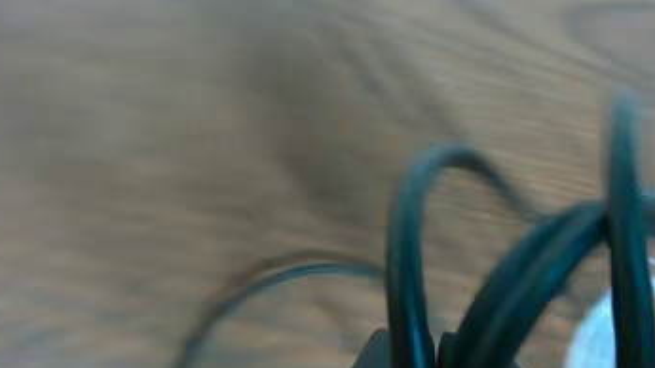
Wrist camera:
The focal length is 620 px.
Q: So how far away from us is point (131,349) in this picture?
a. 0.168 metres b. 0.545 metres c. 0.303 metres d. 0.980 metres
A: c.
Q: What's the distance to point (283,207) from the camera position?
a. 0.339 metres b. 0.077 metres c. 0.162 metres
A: a.
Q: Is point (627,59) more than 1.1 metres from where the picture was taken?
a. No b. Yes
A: a.
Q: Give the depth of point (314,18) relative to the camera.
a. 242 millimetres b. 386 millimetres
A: b.
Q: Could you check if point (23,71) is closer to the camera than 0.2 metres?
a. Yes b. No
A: b.
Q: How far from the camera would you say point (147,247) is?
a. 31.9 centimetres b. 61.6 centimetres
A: a.
